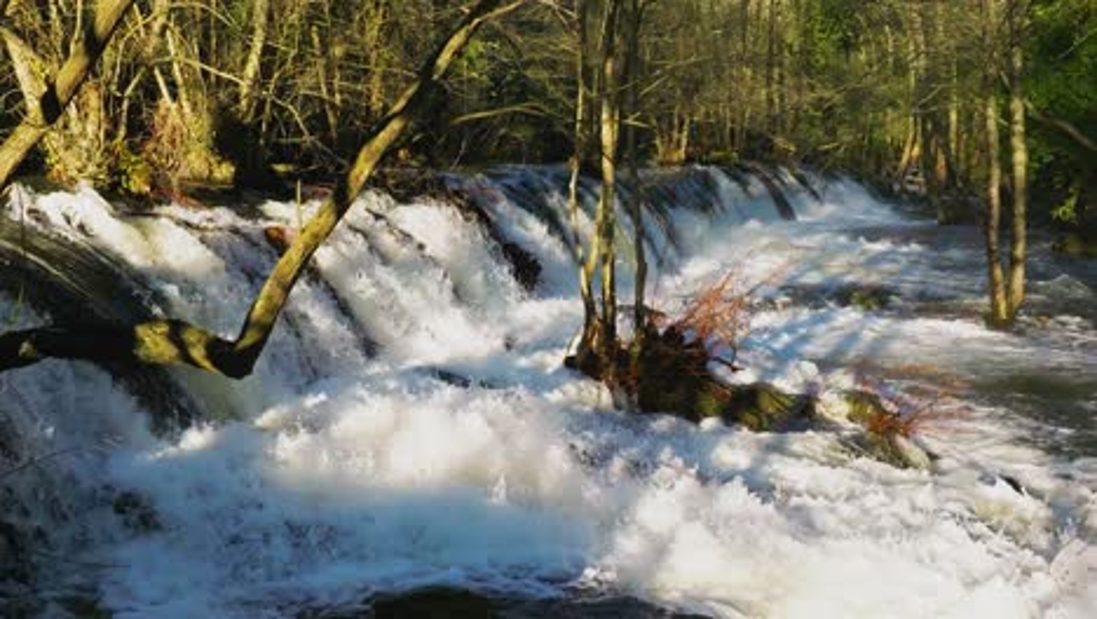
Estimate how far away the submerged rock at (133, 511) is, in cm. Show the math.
Opposite edges: (119, 492), (152, 531)
Physical size: about 30.7 cm
Size in the image = sqrt((152 - 119)^2 + (531 - 492)^2) = 51 px
Focal length: about 1090 px
Distance from the camera = focal length * physical size / size in the image = 1090 * 30.7 / 51 = 656.1 cm
